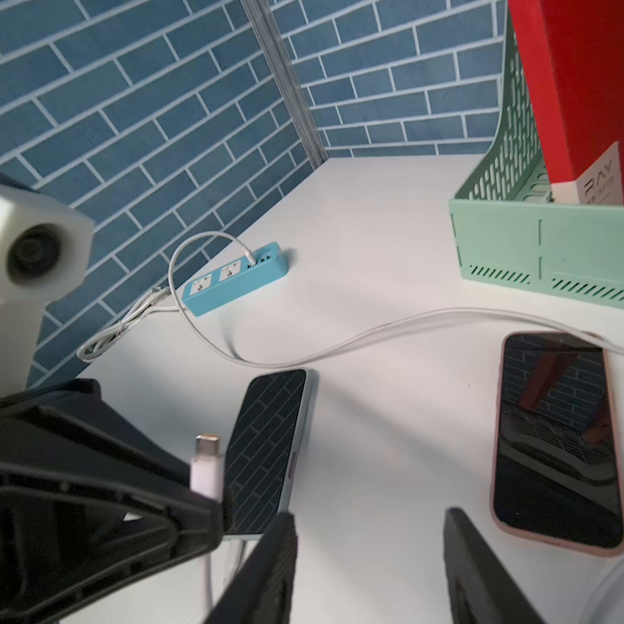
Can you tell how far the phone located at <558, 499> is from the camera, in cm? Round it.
22 centimeters.
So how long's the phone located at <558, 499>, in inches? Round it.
6 inches.
